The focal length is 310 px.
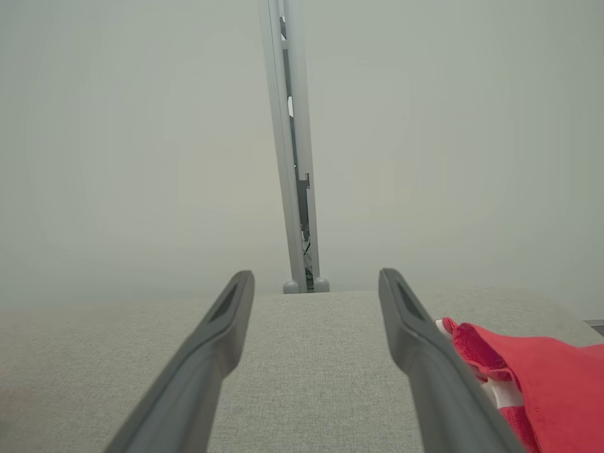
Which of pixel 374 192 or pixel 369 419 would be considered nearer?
pixel 369 419

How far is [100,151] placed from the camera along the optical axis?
0.696 meters

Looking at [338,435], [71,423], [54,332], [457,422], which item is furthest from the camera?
[54,332]

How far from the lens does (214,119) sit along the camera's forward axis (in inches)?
26.31

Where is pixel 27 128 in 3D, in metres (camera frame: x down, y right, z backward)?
(-0.211, -0.587, -0.683)

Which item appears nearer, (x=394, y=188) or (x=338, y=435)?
(x=338, y=435)

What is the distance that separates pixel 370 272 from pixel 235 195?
373mm

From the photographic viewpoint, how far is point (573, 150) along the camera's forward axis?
62.7 centimetres

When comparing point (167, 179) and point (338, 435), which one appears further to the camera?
point (167, 179)

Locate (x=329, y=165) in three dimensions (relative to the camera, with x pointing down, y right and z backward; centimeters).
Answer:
(-13.4, 6.0, -69.2)

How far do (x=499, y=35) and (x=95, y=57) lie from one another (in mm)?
776

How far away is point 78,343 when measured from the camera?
15.50 inches

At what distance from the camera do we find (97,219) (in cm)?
74.5

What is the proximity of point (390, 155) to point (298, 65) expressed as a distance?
258 millimetres

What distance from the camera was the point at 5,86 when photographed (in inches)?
25.84

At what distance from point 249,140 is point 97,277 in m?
0.525

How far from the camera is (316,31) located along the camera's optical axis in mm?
612

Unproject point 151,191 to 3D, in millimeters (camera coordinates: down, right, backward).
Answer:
(-78, -341, -721)

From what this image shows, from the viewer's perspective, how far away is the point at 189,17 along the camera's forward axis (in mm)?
611

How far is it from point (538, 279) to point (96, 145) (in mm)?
1069

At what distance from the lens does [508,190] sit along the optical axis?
667mm

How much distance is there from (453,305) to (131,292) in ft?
2.498

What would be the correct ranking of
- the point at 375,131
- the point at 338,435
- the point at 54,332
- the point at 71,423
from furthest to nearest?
the point at 375,131
the point at 54,332
the point at 71,423
the point at 338,435
